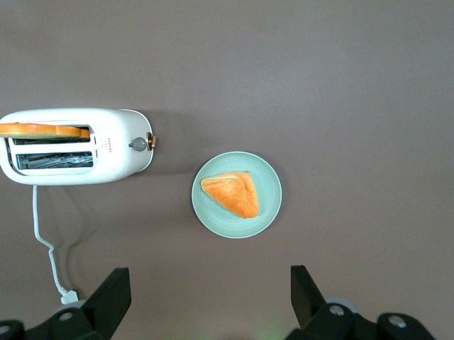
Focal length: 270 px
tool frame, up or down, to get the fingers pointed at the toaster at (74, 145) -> It's up.
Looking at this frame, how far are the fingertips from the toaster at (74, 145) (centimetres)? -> Close to 40.0 centimetres.
